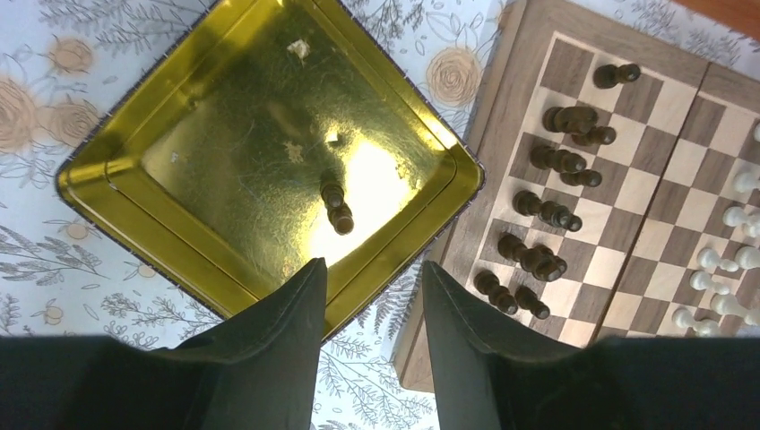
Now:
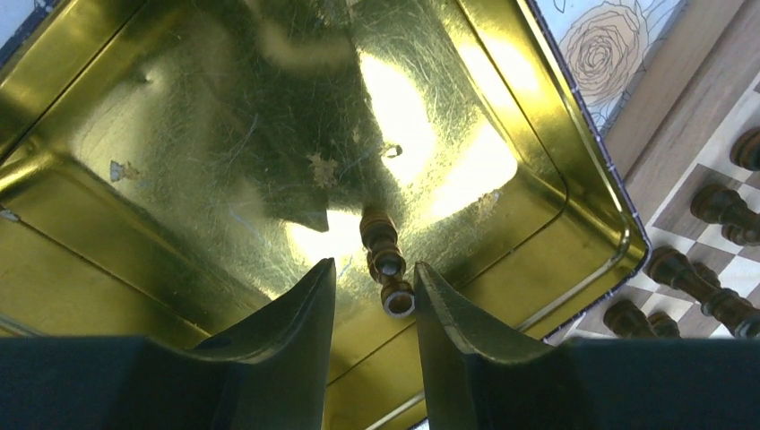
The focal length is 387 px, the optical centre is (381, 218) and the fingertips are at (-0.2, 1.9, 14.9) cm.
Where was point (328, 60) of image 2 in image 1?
[292, 86]
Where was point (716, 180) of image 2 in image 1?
[541, 142]
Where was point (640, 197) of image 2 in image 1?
[493, 156]
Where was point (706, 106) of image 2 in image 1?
[514, 96]
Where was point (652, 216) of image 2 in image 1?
[506, 169]
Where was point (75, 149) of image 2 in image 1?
[145, 156]
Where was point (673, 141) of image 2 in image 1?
[501, 118]
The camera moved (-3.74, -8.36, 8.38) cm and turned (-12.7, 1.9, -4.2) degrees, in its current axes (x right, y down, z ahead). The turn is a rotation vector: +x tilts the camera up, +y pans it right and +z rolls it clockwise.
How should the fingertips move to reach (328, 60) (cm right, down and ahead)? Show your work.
In image 1: (292, 86)
Lens distortion: small
With the camera's turn undone = (292, 86) rotated by (12.7, -1.9, 4.2) degrees = (282, -29)
Disparity in y = -29 - 60 = -89 px
Pixels from centre = -29 - 218 = -247 px
Depth = (focal length · move down - pixels from centre · move ahead) / disparity = (387 · (-8.36) - (-247) · 8.38) / (-89) = (-3235.32 - (-2069.86)) / (-89) = -1165.46 / (-89) = 13.1 cm
Right of the camera = (x - centre x) · depth / focal length = (328 - 381) · 13.1 / 387 = -1.8 cm
Down from the camera = (y - centre y) · depth / focal length = (60 - 218) · 13.1 / 387 = -5.3 cm
Offset = (right, down, depth) - fingertips = (-1.8, -5.3, 13.1) - (-0.2, 1.9, 14.9) = (-1.6, -7.2, -1.8) cm
Is that point where the fingertips would close? no
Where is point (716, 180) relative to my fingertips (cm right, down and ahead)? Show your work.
In image 1: (541, 142)
Lens distortion: small
With the camera's turn undone = (541, 142) rotated by (12.7, -1.9, 4.2) degrees = (545, 62)
Disparity in x = 545 - 716 = -171 px
Pixels from centre = 545 - 381 = 164 px
Depth = (focal length · move right - pixels from centre · move ahead) / disparity = (387 · (-3.74) - 164 · 8.38) / (-171) = (-1447.38 - 1374.32) / (-171) = -2821.7 / (-171) = 16.5 cm
Right of the camera ≈ 14.5 cm
Down from the camera ≈ -1.7 cm
Offset = (right, down, depth) - fingertips = (14.5, -1.7, 16.5) - (-0.2, 1.9, 14.9) = (14.7, -3.6, 1.6) cm
Is that point where the fingertips would close? no
